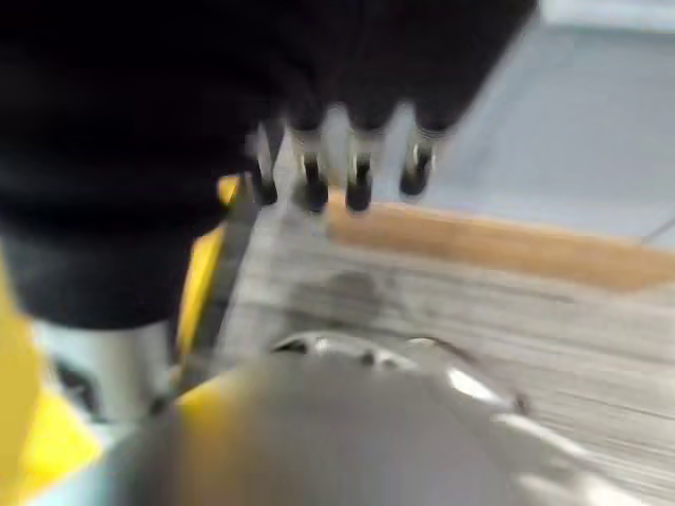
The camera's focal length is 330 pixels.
- Can you tell how much farther the camera is from pixel (553, 17) than from pixel (95, 339)?
- around 21 millimeters
- Could you estimate how far pixel (156, 191) is from the camera?
- around 87 millimeters
- Guess how far pixel (109, 327) is from the lens.
- around 117 millimeters
- Judging by depth only, is pixel (323, 103) nearer to the viewer than pixel (31, 260)? Reply YES or NO.
- YES
- I'd like the distance from the camera to pixel (361, 97).
- around 72 millimeters
